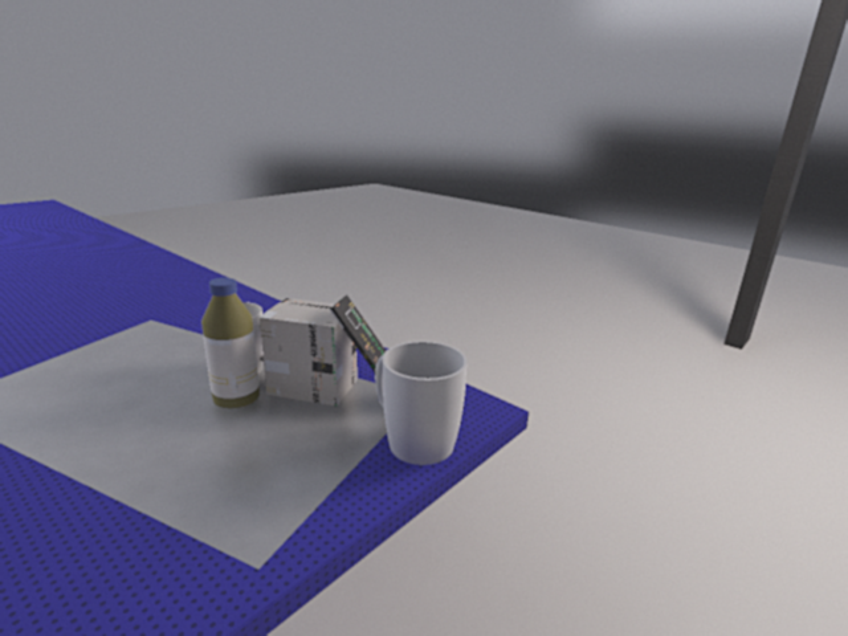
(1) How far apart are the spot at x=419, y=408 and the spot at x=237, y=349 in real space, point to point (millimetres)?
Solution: 247
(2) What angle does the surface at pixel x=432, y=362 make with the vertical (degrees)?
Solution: 1
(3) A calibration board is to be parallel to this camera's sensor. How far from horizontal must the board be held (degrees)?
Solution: 67
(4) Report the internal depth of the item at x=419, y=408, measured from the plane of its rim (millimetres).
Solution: 104
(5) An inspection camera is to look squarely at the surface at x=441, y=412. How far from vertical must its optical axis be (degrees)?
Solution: 87
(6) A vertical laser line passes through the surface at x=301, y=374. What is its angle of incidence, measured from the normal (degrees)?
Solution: 90
